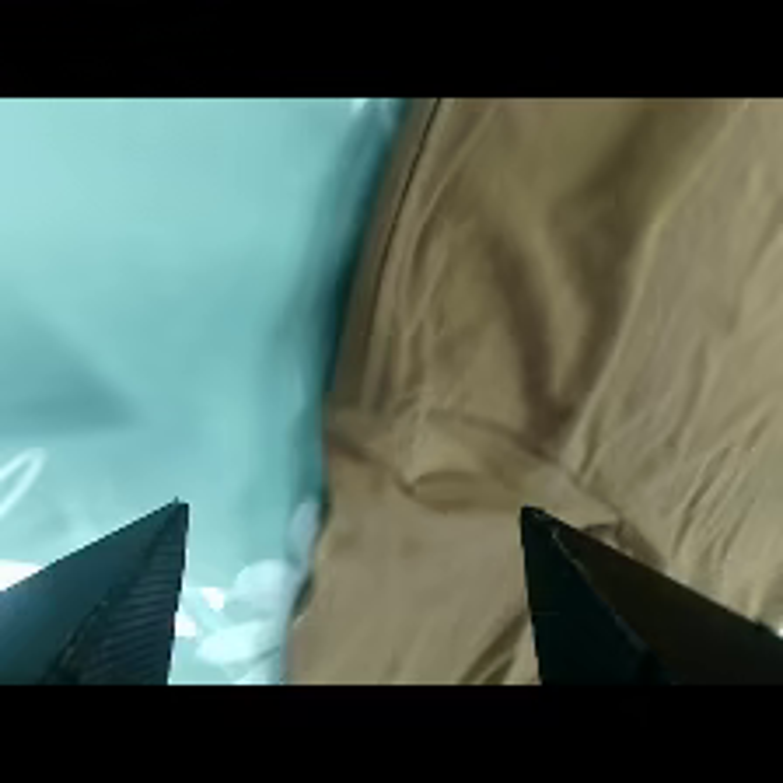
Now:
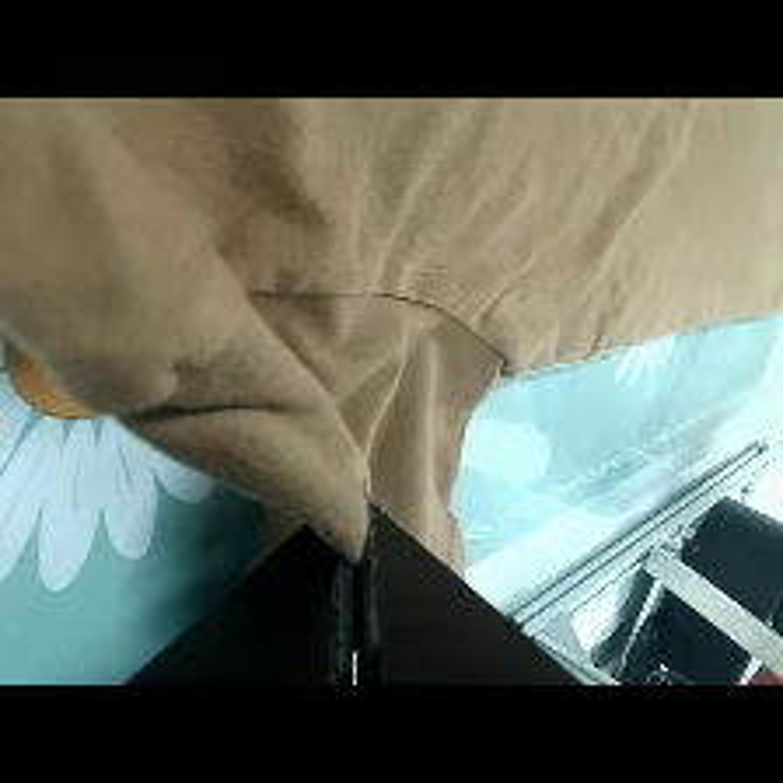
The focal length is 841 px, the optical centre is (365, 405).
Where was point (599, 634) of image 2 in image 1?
out of view
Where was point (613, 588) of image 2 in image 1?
out of view
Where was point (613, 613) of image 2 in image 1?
out of view
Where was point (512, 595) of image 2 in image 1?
out of view
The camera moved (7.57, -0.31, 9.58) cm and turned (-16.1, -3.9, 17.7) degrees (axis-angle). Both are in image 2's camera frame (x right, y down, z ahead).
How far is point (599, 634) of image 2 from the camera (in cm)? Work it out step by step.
Match in image 1: out of view, so can't triangulate
Estimated depth ~ 59.9 cm
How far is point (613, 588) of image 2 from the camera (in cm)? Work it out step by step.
Match in image 1: out of view, so can't triangulate
Estimated depth ~ 57.5 cm
